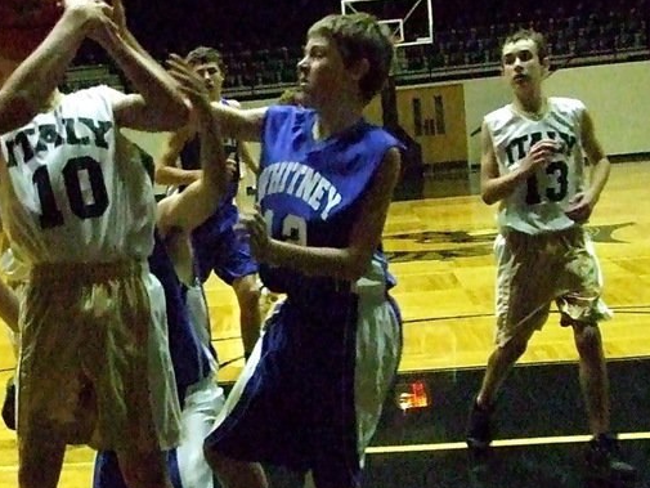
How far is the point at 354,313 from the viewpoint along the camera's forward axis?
2.90 metres

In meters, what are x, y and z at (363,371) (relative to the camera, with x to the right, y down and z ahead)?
(0.09, 0.32, 2.91)

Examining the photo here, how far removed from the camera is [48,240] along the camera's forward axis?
108 inches

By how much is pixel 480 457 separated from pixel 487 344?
7.61 ft

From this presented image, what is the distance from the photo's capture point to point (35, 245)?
9.08ft

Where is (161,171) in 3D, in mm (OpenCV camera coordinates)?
(-560, -247, 3977)

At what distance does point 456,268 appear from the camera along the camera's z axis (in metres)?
10.4

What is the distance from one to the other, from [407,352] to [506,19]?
19.6 meters

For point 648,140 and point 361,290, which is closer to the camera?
point 361,290

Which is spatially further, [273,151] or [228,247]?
[228,247]

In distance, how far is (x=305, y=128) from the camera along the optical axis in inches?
119

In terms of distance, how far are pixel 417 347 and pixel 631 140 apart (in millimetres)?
18323

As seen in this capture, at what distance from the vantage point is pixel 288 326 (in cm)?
293

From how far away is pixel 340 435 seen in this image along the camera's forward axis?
2.82 metres

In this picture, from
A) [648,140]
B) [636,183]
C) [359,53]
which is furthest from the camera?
[648,140]

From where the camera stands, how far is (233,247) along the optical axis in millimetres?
5146

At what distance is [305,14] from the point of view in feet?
81.8

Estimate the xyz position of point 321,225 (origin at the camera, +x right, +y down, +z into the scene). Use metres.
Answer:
(-0.01, -0.04, 2.84)

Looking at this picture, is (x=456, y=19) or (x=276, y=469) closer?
(x=276, y=469)

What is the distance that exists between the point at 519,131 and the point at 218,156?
2.10 m

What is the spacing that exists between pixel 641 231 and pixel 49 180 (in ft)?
33.6

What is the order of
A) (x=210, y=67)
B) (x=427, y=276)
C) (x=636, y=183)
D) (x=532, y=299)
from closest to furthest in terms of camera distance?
(x=210, y=67)
(x=532, y=299)
(x=427, y=276)
(x=636, y=183)

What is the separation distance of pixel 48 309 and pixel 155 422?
0.38 m
